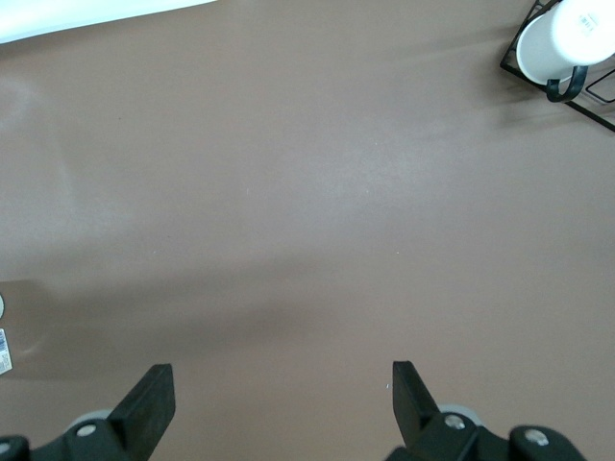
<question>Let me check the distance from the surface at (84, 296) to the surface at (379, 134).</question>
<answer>56.4 centimeters</answer>
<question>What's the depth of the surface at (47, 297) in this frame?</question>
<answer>63.2 centimeters</answer>
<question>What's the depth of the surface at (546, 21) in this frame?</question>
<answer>46.7 centimeters</answer>
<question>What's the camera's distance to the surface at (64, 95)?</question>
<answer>60.7 centimeters</answer>
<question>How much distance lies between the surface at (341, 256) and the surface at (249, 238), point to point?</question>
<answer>15.5 centimeters</answer>
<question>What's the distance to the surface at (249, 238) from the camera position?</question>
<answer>61.5 centimeters</answer>
